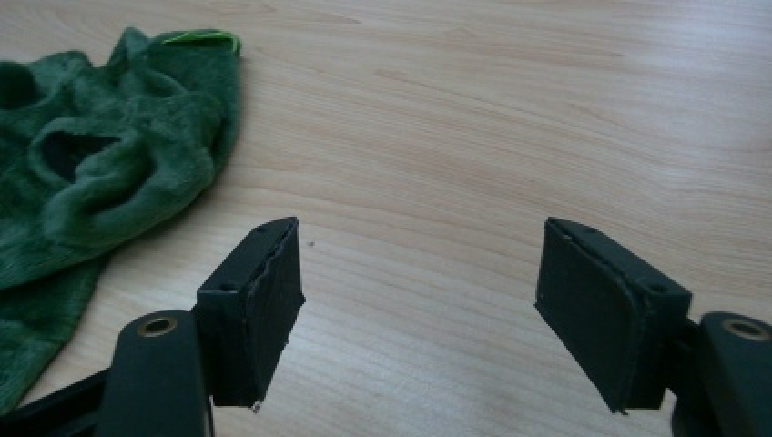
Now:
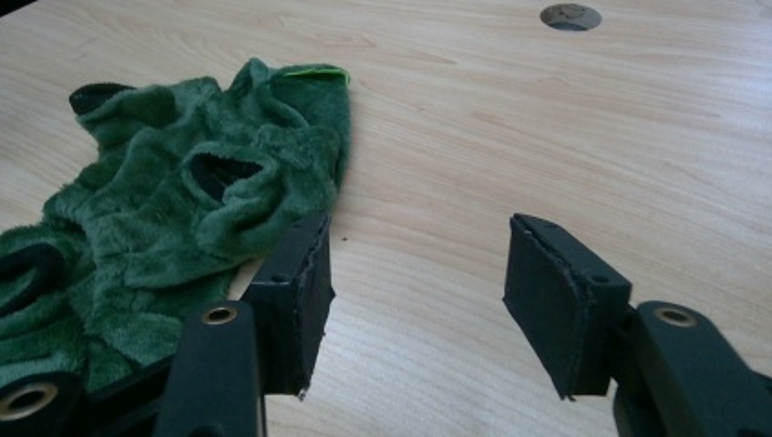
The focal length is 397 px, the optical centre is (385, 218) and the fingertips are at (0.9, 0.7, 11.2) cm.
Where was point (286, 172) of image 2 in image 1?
[155, 144]
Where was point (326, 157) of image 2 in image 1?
[199, 124]
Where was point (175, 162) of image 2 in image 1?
[26, 146]
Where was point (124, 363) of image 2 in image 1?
out of view
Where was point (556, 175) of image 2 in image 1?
[459, 126]
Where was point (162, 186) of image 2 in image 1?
[8, 173]
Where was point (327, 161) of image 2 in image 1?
[200, 128]
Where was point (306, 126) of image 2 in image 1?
[182, 94]
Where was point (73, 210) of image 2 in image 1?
out of view
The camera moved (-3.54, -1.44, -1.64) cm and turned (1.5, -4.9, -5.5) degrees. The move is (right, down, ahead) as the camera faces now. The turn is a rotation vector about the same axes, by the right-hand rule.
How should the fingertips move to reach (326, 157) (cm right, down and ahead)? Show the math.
Match in image 1: (199, 124)
Lens distortion: small
Corrected for the turn = (199, 124) rotated by (-1.5, 4.9, 5.5) degrees = (249, 123)
Parallax in x = 249 - 326 = -77 px
Pixels from centre = 249 - 385 = -136 px
Depth = (focal length * move right - pixels from centre * move ahead) / parallax = (397 * (-3.54) - (-136) * (-1.64)) / (-77) = (-1405.38 - 223.04) / (-77) = -1628.42 / (-77) = 21.1 cm
Right of the camera = (x - centre x) * depth / focal length = (326 - 385) * 21.1 / 397 = -3.1 cm
Down from the camera = (y - centre y) * depth / focal length = (157 - 218) * 21.1 / 397 = -3.2 cm
From the fingertips = (right, down, depth) - fingertips = (-3.1, -3.2, 21.1) - (0.9, 0.7, 11.2) = (-4.0, -3.9, 9.9) cm
Between the fingers? no
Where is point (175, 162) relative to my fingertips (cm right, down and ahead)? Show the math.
Match in image 1: (26, 146)
Lens distortion: small
Corrected for the turn = (26, 146) rotated by (-1.5, 4.9, 5.5) degrees = (92, 131)
Parallax in x = 92 - 175 = -83 px
Pixels from centre = 92 - 385 = -293 px
Depth = (focal length * move right - pixels from centre * move ahead) / parallax = (397 * (-3.54) - (-293) * (-1.64)) / (-83) = (-1405.38 - 480.52) / (-83) = -1885.9 / (-83) = 22.7 cm
Right of the camera = (x - centre x) * depth / focal length = (175 - 385) * 22.7 / 397 = -12.0 cm
Down from the camera = (y - centre y) * depth / focal length = (162 - 218) * 22.7 / 397 = -3.2 cm
From the fingertips = (right, down, depth) - fingertips = (-12.0, -3.2, 22.7) - (0.9, 0.7, 11.2) = (-12.9, -3.9, 11.5) cm
Between the fingers? no
